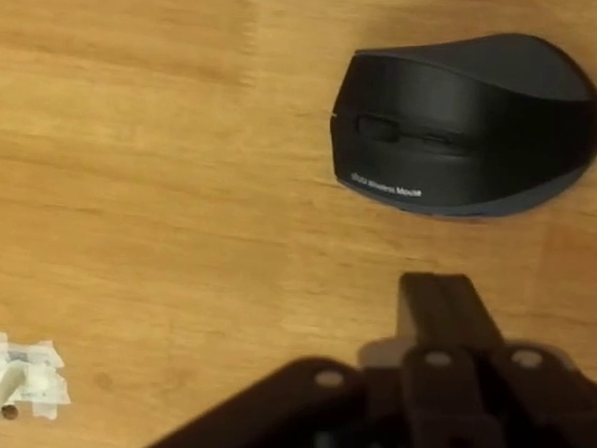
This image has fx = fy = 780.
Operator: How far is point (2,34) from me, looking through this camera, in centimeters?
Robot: Approximately 32.8 cm.
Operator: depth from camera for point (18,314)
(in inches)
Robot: About 14.6 in.
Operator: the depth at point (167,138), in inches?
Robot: It's about 13.1 in away.
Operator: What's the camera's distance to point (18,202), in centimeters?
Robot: I'd say 35.2 cm.
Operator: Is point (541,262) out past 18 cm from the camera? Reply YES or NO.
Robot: YES.
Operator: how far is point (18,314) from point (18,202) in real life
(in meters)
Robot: 0.057 m or so.
